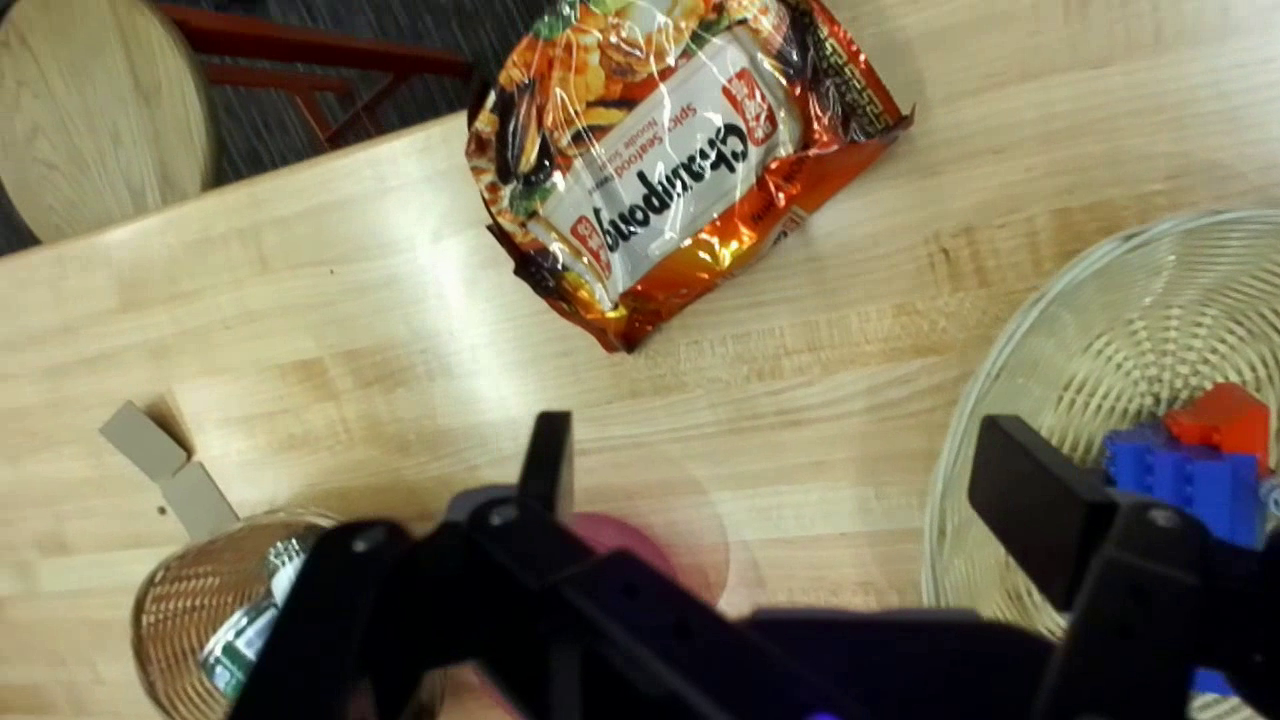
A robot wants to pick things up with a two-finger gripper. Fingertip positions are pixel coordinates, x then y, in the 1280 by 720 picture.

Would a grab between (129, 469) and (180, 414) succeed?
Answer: Yes

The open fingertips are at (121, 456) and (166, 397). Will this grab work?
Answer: Yes

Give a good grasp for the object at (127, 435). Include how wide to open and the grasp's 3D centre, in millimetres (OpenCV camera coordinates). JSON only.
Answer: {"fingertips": [[107, 415], [184, 455]], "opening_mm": 64, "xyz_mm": [-316, 48, 468]}

